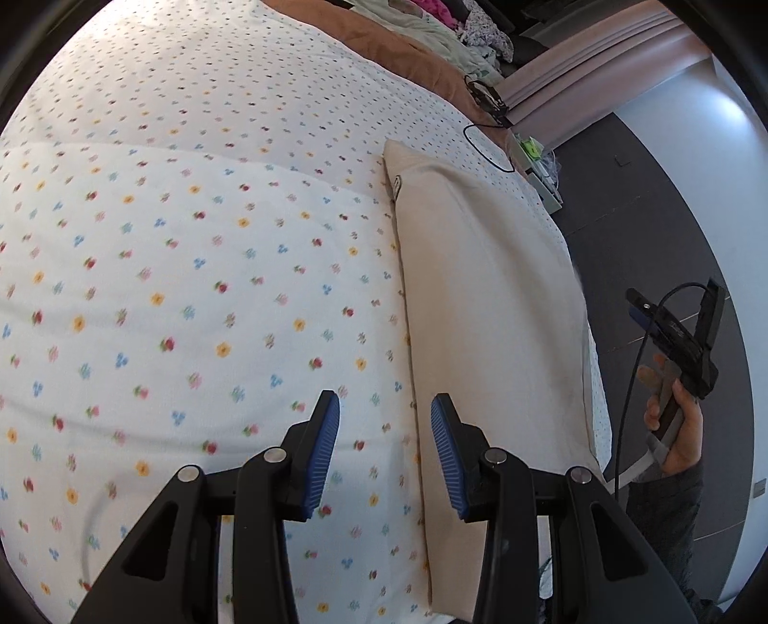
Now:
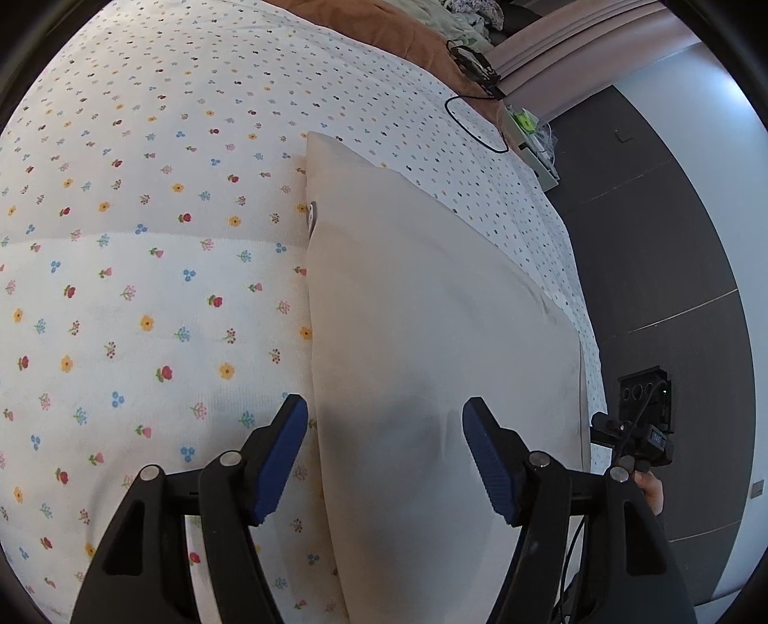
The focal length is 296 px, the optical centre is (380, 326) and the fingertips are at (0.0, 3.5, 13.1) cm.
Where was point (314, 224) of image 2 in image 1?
[400, 187]
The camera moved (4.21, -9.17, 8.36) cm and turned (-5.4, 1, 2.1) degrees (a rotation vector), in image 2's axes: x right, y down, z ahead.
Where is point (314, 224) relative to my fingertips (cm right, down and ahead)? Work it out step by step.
In image 1: (400, 187)
Lens distortion: too large to triangulate
Depth by eye: about 15.5 cm
Right of the camera: about -3.7 cm
Down from the camera: about -5.7 cm
Offset = (right, down, depth) - fingertips = (-3.7, -5.7, 15.5) - (0.0, 3.5, 13.1) = (-3.7, -9.2, 2.4) cm
Between the fingers? no
